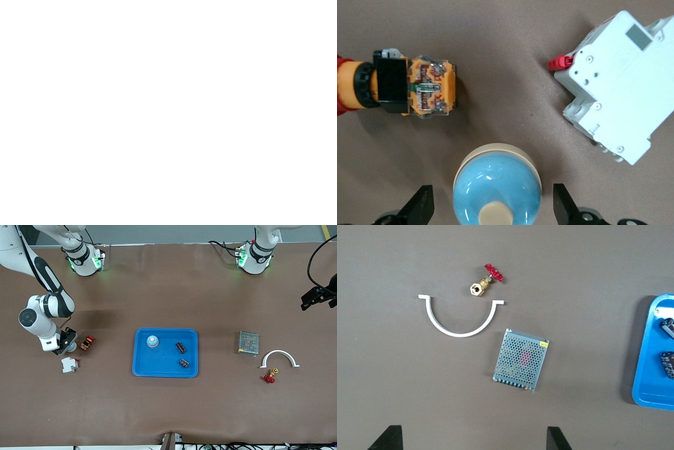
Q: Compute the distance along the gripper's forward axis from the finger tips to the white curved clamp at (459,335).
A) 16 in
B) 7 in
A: A
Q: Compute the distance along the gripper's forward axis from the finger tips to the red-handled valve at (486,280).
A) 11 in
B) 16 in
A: B
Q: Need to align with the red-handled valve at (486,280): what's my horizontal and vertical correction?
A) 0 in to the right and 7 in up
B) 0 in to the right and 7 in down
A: A
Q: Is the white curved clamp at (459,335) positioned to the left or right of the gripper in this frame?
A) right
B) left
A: B
